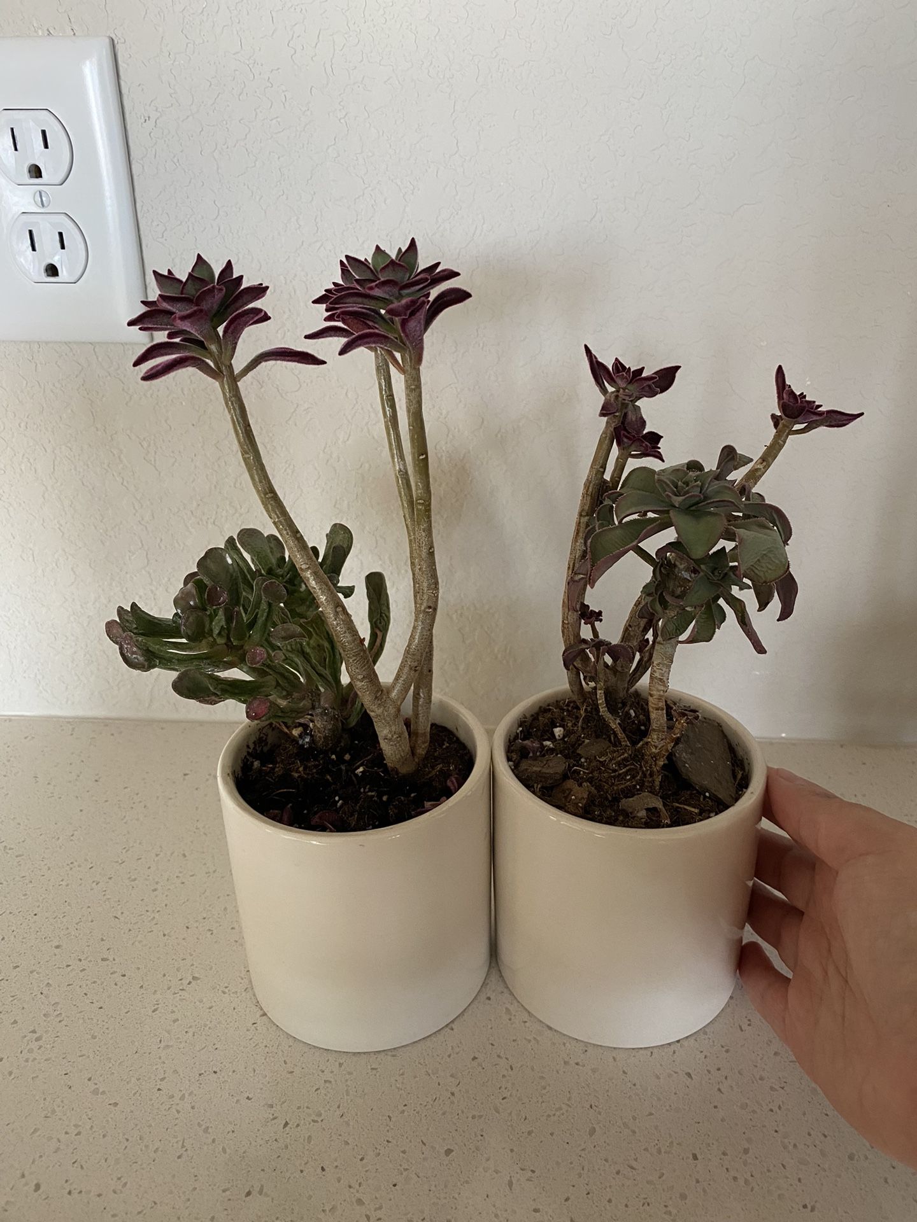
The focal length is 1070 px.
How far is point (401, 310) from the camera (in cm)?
30.3
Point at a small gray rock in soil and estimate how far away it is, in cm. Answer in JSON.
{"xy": [705, 759], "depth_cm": 36.7}
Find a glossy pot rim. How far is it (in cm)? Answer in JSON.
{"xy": [368, 836], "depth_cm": 33.3}
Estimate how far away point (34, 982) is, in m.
0.397
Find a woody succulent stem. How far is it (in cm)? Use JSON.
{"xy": [321, 589], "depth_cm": 33.5}
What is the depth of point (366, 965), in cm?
35.1
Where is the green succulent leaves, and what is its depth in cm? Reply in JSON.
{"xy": [255, 629], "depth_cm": 34.9}
